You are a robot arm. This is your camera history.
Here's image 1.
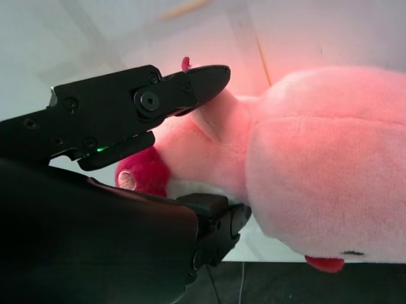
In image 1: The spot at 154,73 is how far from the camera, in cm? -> 8.7
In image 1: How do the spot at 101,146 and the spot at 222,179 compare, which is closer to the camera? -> spot at 101,146
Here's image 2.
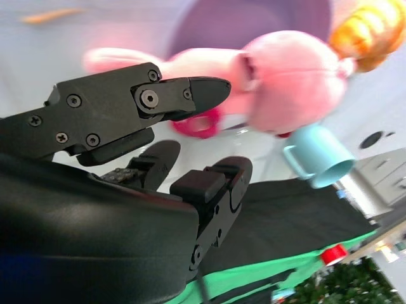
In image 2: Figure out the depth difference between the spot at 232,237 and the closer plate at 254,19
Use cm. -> 51.8
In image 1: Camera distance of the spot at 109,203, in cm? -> 6.6
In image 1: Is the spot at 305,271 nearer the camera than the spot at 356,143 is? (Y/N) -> N.
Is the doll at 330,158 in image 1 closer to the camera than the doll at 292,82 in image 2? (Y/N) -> Y.
